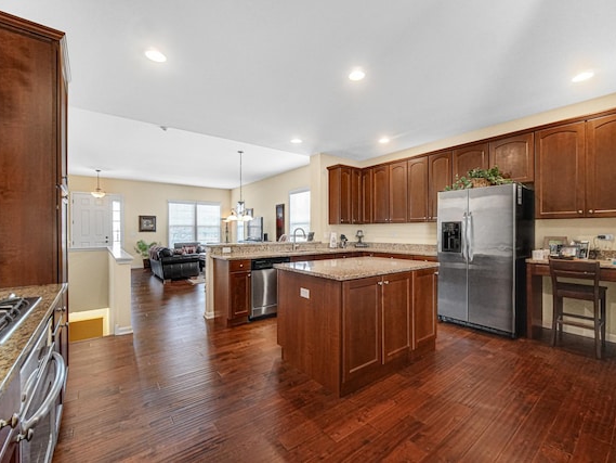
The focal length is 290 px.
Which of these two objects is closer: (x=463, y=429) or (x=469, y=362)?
(x=463, y=429)

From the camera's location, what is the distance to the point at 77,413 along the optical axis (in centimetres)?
200

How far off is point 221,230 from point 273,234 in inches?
129

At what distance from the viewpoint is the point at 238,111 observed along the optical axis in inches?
139

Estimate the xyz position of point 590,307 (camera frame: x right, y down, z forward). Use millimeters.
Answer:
(3199, 855, 3116)

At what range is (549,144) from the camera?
10.4ft

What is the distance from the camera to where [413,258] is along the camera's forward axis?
441 cm

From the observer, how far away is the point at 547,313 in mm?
3418

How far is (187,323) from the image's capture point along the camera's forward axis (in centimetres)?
388

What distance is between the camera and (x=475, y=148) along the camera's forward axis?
3.82 metres

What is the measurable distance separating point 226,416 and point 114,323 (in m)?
2.36

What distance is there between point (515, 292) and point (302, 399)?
103 inches

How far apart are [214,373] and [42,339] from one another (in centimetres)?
154

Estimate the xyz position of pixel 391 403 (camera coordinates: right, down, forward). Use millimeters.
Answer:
(593, 1212, 2023)

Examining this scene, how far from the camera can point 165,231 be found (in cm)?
984

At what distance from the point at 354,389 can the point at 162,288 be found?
5.21 m

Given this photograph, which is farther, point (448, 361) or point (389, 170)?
point (389, 170)

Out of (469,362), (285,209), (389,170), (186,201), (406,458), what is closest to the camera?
(406,458)

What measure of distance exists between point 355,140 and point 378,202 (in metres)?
1.24

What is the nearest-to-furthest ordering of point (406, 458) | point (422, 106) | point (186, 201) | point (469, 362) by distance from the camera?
1. point (406, 458)
2. point (469, 362)
3. point (422, 106)
4. point (186, 201)

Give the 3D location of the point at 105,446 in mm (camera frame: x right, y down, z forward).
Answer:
(-1128, 1200, 1701)

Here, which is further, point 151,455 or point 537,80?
point 537,80

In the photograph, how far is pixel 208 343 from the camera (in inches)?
126
